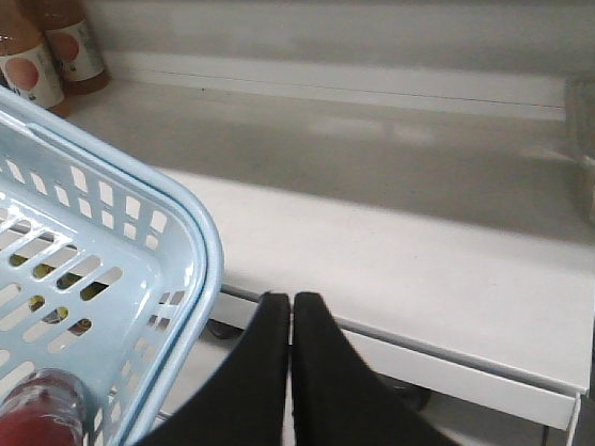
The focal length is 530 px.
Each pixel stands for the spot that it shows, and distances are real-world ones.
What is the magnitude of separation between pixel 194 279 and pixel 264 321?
0.148 metres

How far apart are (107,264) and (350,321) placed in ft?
0.582

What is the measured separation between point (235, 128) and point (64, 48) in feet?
1.022

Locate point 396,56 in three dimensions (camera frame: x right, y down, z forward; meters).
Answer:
(0.118, -0.199, 0.618)

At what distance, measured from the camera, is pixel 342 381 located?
0.264 ft

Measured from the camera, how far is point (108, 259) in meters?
0.340

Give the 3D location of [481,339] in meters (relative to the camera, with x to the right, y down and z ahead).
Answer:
(0.125, 0.080, 0.365)

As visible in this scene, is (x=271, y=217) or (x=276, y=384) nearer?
(x=276, y=384)

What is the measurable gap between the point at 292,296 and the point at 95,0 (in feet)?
2.082

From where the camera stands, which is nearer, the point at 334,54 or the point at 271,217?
the point at 271,217

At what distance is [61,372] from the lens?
0.299 m

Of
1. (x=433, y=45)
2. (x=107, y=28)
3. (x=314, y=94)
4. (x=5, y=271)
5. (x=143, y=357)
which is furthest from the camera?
(x=107, y=28)

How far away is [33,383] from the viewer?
0.282 meters

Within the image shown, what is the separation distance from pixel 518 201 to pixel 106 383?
374 millimetres

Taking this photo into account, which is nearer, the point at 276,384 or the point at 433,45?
the point at 276,384

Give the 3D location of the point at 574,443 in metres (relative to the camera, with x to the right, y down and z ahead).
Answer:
(0.173, 0.138, 0.338)

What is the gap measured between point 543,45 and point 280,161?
29.8 cm

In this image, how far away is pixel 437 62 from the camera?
60.0 centimetres

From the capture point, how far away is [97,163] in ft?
0.859

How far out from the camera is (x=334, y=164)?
1.870ft

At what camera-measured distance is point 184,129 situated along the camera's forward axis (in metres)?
0.689

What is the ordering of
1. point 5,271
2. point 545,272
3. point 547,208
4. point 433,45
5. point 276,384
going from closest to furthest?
1. point 276,384
2. point 5,271
3. point 545,272
4. point 547,208
5. point 433,45

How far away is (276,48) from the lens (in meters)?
0.699
